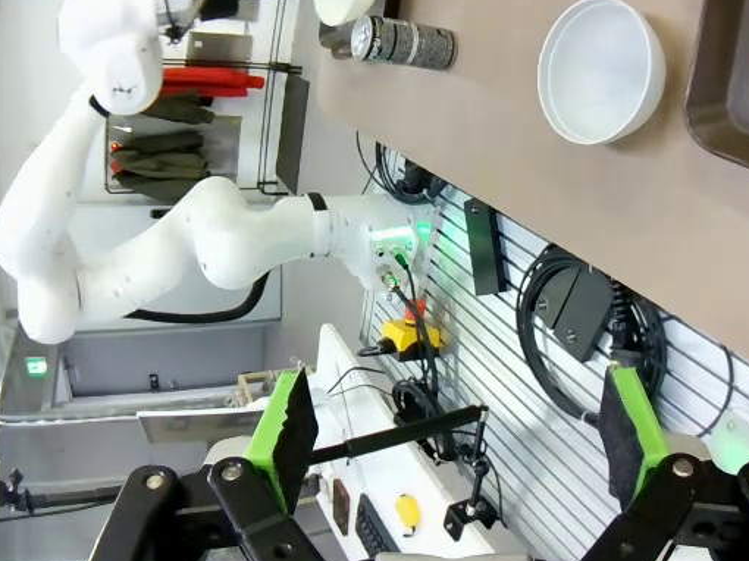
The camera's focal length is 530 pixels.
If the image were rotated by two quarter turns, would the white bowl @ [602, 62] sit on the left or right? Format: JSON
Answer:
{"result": "left"}
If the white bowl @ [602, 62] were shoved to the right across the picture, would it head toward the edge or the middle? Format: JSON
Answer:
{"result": "the edge"}
